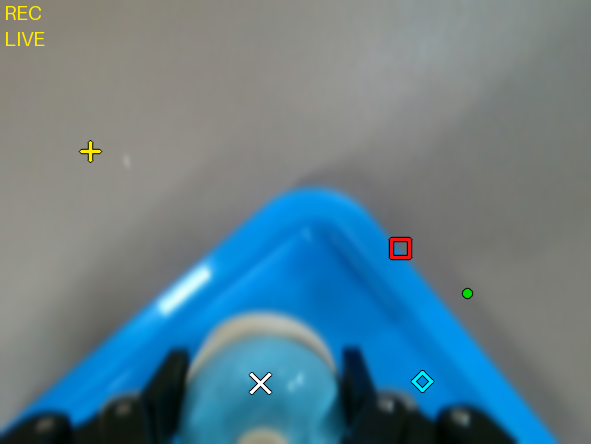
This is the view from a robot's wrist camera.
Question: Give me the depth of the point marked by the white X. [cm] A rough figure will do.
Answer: 12cm.

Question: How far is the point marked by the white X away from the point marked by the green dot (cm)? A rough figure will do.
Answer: 15cm.

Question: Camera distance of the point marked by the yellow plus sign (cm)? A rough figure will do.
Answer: 23cm.

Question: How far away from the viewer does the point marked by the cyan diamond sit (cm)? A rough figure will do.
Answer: 23cm.

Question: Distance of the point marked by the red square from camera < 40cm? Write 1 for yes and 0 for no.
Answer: 1

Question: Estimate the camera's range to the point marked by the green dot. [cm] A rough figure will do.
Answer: 22cm.

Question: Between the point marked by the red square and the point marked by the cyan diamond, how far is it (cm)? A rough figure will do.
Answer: 8cm.

